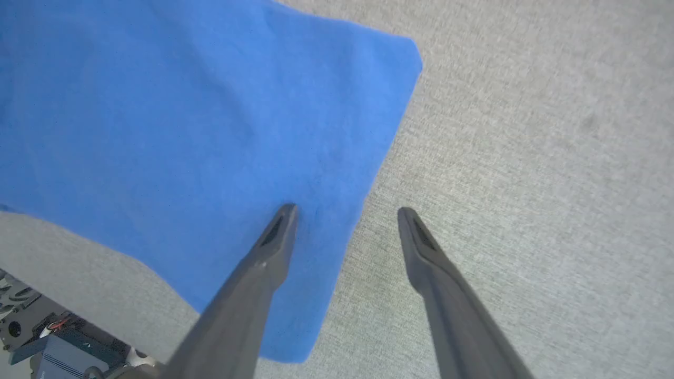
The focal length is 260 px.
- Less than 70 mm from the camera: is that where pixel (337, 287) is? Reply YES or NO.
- NO
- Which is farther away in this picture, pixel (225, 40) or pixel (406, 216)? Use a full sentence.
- Of pixel (225, 40) and pixel (406, 216), the one with the larger depth is pixel (225, 40).
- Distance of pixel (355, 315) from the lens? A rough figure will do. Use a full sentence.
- Pixel (355, 315) is at a depth of 137 mm.
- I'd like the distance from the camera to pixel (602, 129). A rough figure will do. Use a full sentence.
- Pixel (602, 129) appears at a camera distance of 130 mm.
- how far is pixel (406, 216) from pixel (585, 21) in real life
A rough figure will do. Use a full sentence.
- The distance separating pixel (585, 21) and pixel (406, 216) is roughly 153 mm.
